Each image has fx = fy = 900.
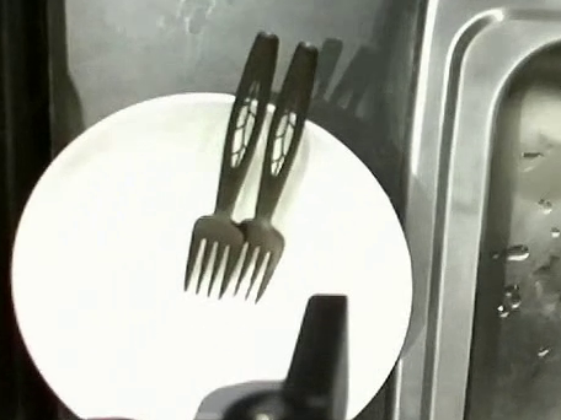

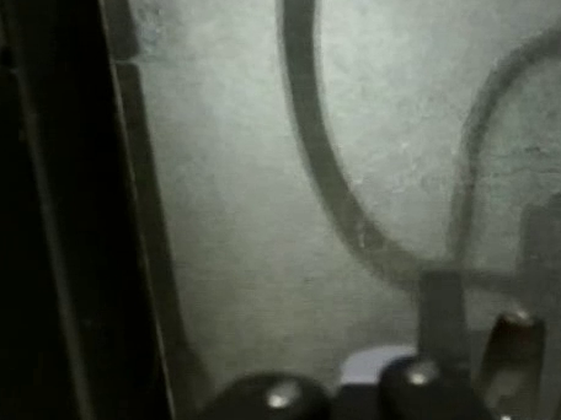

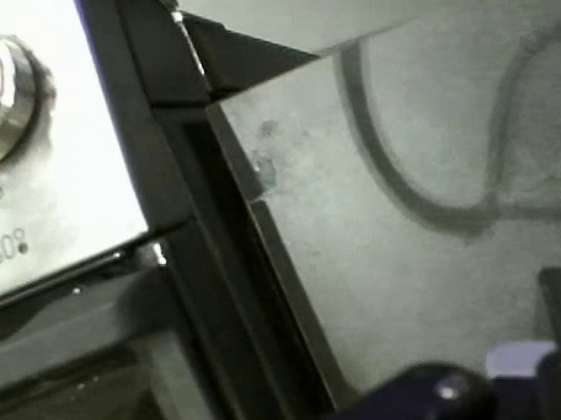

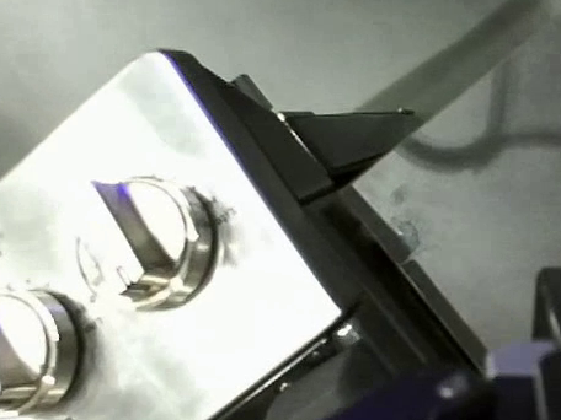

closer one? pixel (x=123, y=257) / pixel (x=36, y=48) It's pixel (x=123, y=257).
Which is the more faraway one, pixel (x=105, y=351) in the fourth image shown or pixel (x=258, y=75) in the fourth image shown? I'd go with pixel (x=258, y=75) in the fourth image shown.
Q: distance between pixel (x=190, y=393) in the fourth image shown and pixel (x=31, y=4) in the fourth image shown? roughly 1225 mm
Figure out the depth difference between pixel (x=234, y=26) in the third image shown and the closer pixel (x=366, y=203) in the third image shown 956 mm more distance.
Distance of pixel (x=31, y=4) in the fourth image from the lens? It's roughly 1463 mm from the lens.
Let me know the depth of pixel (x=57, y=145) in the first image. Roughly 480 mm.
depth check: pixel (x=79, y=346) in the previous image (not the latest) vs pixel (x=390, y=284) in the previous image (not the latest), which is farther Pixel (x=390, y=284) in the previous image (not the latest) is farther.
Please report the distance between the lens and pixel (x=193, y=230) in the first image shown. 456 mm.
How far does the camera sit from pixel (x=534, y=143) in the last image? Roughly 376 mm.
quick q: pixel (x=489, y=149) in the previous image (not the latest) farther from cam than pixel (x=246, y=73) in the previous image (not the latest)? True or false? false
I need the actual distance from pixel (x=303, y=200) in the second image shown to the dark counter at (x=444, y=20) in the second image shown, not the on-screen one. They're about 65 mm apart.
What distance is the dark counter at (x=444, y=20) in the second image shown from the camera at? Close to 244 mm.
